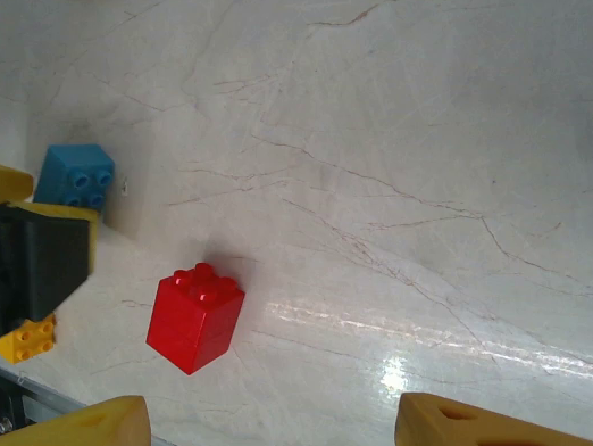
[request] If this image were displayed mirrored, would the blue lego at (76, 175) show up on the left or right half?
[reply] right
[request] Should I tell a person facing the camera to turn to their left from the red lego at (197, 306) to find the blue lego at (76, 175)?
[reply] no
